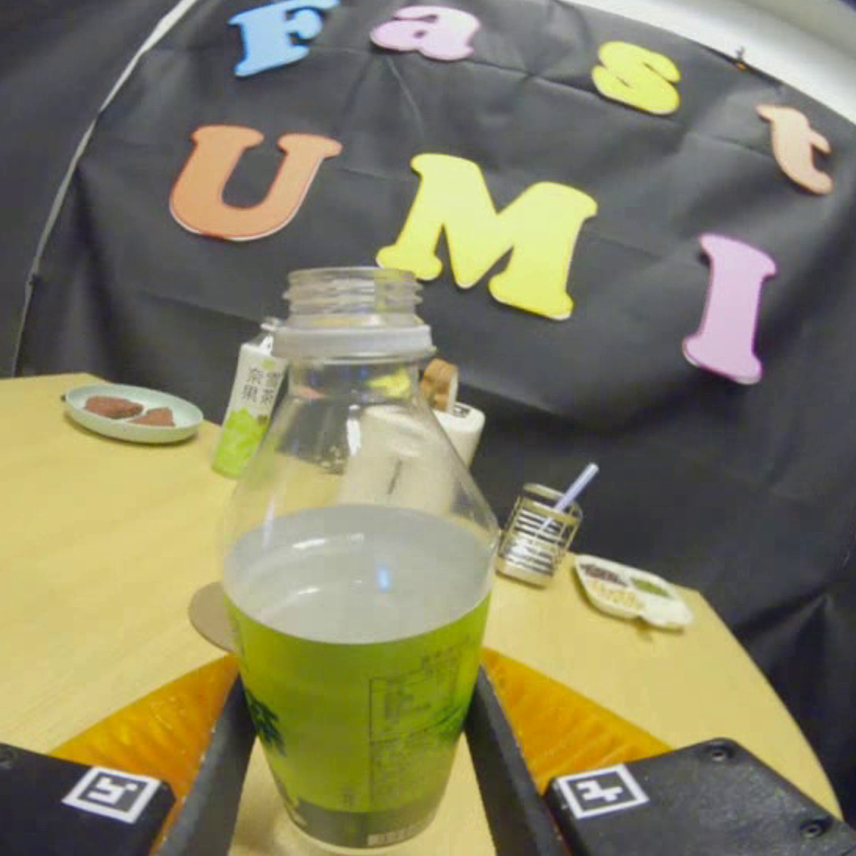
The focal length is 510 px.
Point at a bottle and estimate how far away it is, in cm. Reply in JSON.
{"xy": [359, 520], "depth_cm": 9.6}
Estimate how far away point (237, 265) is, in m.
0.77
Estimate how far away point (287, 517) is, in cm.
9.8
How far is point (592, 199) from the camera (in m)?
0.64
